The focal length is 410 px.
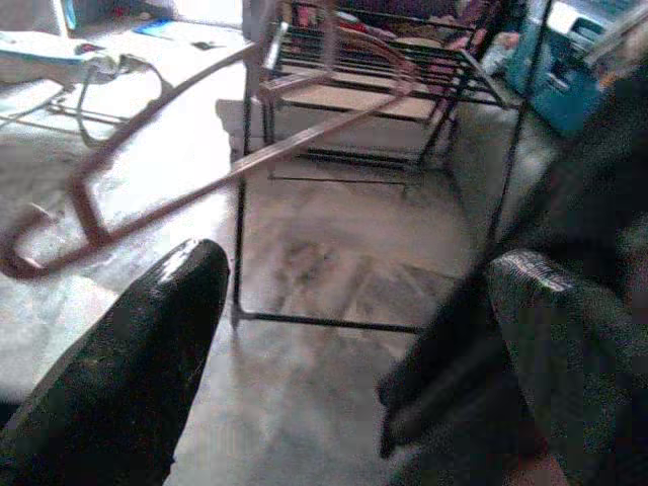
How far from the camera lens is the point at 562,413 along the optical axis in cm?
7.3

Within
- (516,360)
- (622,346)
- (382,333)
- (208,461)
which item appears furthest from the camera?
(382,333)

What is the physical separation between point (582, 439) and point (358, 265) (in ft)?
3.49

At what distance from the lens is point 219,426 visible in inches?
30.20

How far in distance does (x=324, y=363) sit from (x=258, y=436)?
20.0 cm

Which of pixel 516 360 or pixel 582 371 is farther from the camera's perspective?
pixel 516 360

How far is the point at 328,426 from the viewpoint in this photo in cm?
79.5

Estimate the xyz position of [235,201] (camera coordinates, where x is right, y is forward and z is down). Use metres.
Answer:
(-0.276, 1.273, -0.118)

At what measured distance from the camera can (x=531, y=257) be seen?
92 mm

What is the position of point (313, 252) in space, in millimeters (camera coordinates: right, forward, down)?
(-31, 1147, 35)

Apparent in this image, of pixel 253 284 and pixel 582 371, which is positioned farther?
pixel 253 284

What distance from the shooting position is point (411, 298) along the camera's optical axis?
1.06m

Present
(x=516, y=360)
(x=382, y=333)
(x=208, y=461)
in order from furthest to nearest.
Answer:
(x=382, y=333), (x=208, y=461), (x=516, y=360)

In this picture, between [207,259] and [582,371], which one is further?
[207,259]

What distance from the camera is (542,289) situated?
0.08 m

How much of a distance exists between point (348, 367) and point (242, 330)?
0.25 m

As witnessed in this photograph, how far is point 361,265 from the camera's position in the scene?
1.13 meters

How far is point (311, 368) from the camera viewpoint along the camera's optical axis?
876mm

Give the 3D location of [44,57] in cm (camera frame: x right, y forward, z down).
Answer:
(-80.0, 116.8, -52.2)

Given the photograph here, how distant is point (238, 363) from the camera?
0.86m

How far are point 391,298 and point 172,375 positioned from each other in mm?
1010

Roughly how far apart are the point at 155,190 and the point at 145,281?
1296 mm

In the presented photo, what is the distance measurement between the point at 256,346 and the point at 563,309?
0.87m
